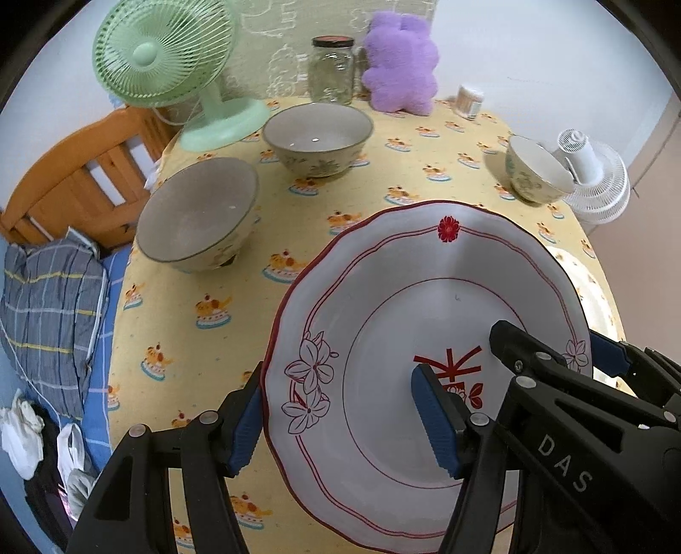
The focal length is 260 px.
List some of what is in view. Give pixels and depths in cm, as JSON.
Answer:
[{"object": "bench", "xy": [204, 341], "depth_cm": 21.6}, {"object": "red-trimmed plate", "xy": [426, 324], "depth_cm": 12.7}]

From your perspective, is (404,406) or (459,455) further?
(404,406)

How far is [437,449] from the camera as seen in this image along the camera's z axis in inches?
2.96

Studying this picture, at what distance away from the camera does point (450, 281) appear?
0.423 ft

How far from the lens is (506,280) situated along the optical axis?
12.3 cm

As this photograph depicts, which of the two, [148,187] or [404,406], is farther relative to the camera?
[148,187]

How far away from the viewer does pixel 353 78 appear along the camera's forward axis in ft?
1.141

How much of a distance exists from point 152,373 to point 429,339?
0.811ft

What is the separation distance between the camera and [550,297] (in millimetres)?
113

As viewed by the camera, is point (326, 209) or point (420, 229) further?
point (326, 209)

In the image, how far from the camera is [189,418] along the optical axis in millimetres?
186

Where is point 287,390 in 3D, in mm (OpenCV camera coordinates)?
(-22, 37, 97)

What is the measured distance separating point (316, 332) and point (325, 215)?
7.87 inches

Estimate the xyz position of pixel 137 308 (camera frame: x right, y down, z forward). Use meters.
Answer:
(-0.226, 0.012, 0.222)

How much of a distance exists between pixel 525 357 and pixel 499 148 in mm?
475

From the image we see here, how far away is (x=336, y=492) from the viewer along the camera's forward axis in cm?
8.8

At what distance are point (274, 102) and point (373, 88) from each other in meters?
0.193

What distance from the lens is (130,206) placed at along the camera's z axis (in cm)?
53.6
